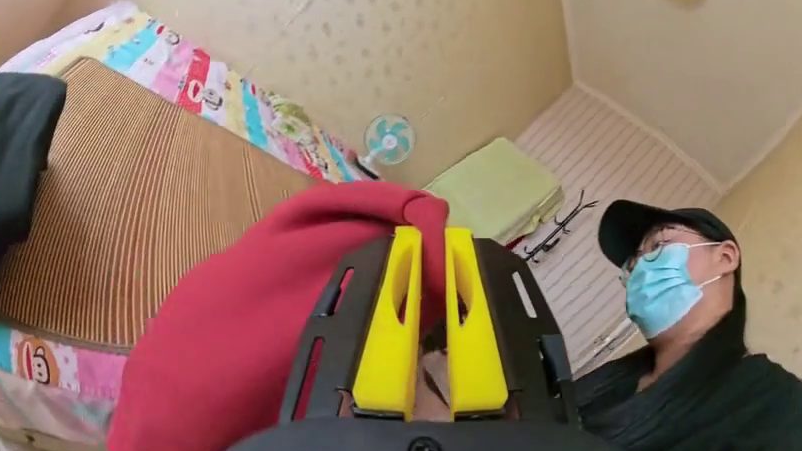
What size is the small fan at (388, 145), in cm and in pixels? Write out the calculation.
Actual size ≈ 46.4 cm
Edge pixels: (388, 115), (388, 165)
Size in pixels = 165 - 115 = 50 px
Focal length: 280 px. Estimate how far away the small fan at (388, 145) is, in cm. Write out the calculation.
Depth = focal length * actual size / size in pixels = 280 * 46.4 / 50 = 259.8 cm
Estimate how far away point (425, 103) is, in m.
2.75
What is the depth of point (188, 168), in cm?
74.4
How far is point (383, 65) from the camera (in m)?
2.23
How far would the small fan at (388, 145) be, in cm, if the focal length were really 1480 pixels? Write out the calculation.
Depth = focal length * actual size / size in pixels = 1480 * 46.4 / 50 = 1373.4 cm
